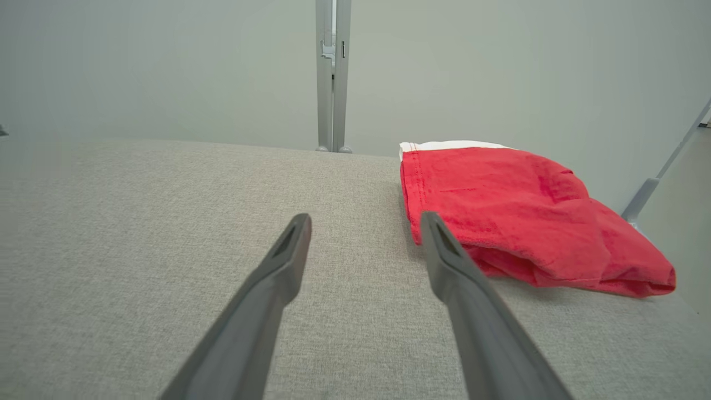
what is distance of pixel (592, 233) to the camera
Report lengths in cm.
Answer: 20.6 cm.
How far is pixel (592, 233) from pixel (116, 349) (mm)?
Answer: 346 mm.
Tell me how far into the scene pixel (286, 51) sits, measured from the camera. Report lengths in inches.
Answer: 25.5 in.
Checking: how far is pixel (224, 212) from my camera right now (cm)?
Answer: 28.1 cm.
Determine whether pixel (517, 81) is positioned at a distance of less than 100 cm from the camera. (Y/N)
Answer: Y.
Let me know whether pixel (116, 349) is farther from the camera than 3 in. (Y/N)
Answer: Y.
